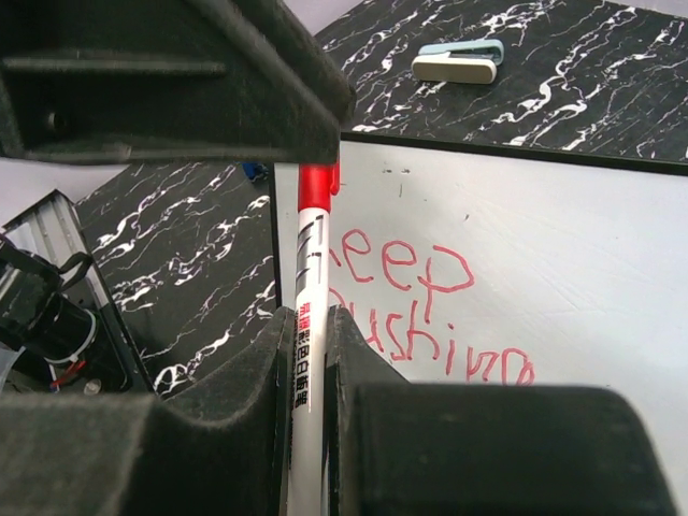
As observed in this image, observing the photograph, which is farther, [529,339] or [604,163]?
[529,339]

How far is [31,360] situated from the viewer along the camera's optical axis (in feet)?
1.676

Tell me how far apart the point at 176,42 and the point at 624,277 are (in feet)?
0.697

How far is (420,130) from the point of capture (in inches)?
21.65

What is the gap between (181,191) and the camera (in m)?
0.619

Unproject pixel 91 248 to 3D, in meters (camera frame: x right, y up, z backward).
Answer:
(-0.333, 0.012, -0.606)

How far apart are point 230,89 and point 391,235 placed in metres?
0.180

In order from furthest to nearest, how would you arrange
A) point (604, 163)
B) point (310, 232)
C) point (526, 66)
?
point (526, 66) → point (604, 163) → point (310, 232)

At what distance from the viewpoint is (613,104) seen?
19.15 inches

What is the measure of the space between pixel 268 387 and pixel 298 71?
0.328 feet

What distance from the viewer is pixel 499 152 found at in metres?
0.234

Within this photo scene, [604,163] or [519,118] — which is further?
[519,118]

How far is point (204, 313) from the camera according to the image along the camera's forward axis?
0.486m

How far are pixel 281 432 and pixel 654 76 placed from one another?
57.1 cm

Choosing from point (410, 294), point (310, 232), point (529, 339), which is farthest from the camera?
point (410, 294)

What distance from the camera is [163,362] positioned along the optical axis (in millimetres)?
465

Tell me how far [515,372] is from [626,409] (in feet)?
0.834

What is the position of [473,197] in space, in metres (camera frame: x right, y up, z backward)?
(0.068, 0.032, -0.248)

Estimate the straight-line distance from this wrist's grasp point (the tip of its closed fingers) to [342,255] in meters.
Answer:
0.162

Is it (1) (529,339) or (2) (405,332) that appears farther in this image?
(2) (405,332)

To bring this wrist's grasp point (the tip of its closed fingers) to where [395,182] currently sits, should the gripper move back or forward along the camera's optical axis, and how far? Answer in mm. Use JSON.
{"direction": "forward", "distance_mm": 122}

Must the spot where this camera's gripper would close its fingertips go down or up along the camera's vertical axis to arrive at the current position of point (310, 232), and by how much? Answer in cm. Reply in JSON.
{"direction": "up", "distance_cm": 2.7}

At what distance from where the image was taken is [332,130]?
123 mm

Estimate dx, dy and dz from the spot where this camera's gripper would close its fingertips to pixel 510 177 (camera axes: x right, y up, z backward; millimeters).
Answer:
(93, 59, -85)

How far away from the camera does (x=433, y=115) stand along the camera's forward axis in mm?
558

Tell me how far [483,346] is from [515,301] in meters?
0.037

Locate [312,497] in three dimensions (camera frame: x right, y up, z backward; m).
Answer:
(-0.007, -0.055, -0.105)
